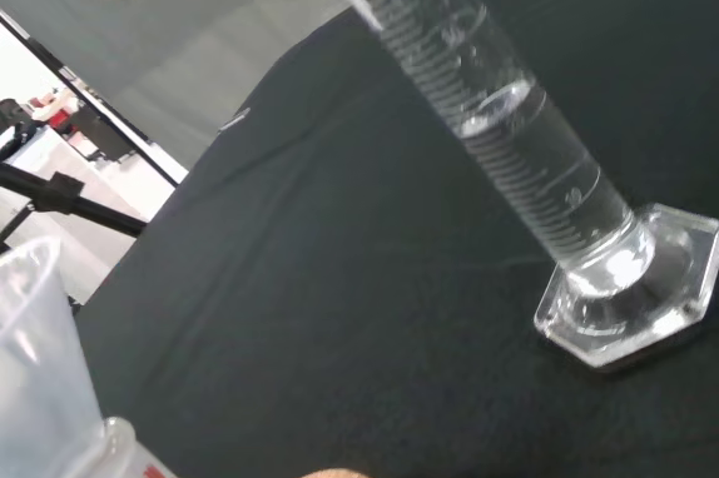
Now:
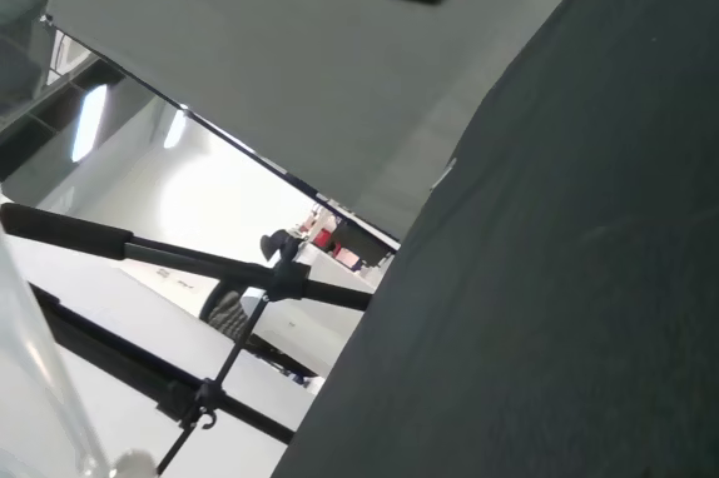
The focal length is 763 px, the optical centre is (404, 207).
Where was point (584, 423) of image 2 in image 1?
[355, 403]
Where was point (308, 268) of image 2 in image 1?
[80, 184]
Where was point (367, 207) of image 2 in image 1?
[126, 106]
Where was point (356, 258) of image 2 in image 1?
[94, 148]
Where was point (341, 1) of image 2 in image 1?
out of view
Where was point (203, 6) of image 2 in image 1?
out of view
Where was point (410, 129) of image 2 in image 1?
[190, 39]
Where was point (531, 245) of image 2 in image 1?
[324, 240]
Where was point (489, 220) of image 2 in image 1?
[283, 197]
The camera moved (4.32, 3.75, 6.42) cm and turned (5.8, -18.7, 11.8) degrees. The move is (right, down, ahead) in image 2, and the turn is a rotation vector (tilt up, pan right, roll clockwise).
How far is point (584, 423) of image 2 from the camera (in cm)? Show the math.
In image 1: (355, 403)
Lens distortion: small
With the camera's turn undone = (355, 403) rotated by (-5.8, 18.7, -11.8) degrees = (664, 478)
Disparity in x = 664 - 584 = 80 px
Pixels from centre = 664 - 404 = 260 px
Depth = (focal length * move right - pixels from centre * move ahead) / disparity = (763 * 4.32 - 260 * 6.42) / 80 = (3296.16 - 1669.2) / 80 = 1626.96 / 80 = 20.3 cm
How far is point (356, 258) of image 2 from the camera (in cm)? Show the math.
In image 1: (94, 148)
Lens distortion: small
With the camera's turn undone = (94, 148) rotated by (-5.8, 18.7, -11.8) degrees = (360, 262)
Disparity in x = 360 - 356 = 4 px, too small to triangulate
Depth: about 638.4 cm
